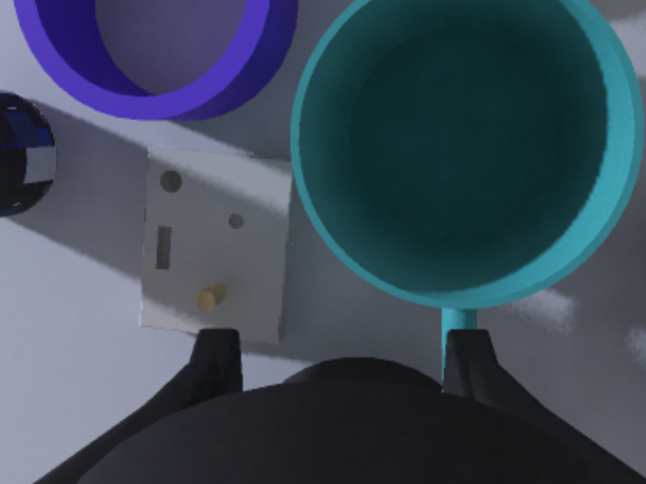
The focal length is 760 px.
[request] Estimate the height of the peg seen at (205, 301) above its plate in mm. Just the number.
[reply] 17
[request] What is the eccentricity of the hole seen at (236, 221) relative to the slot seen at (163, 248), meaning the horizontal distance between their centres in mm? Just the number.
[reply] 32
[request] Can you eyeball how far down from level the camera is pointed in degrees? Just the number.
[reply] 78
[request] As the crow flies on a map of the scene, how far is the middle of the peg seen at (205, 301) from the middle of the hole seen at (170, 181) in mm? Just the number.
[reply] 47
